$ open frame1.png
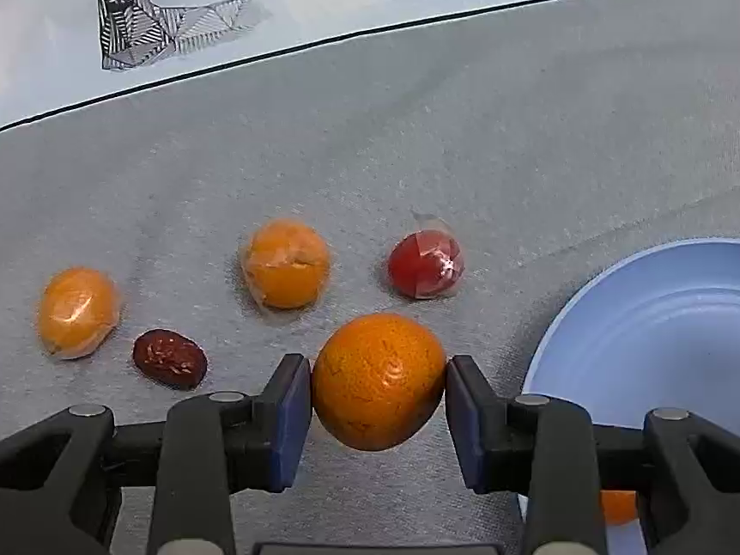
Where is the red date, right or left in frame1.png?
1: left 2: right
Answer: 1: left
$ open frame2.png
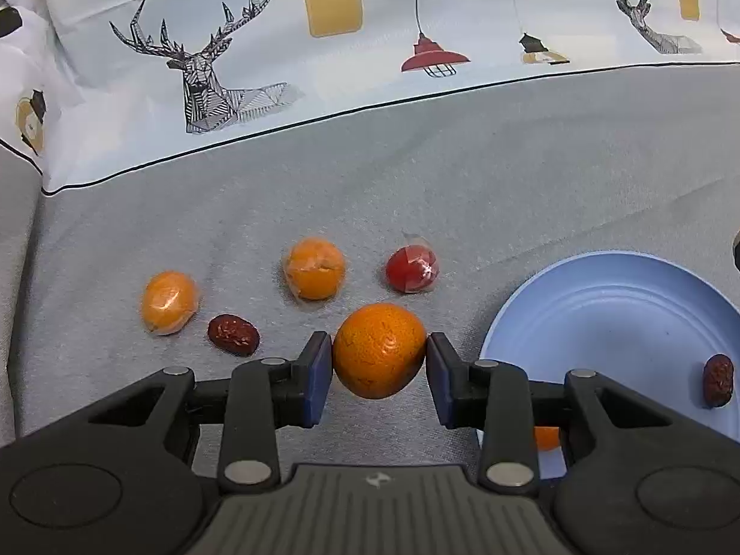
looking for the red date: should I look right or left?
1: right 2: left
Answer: 2: left
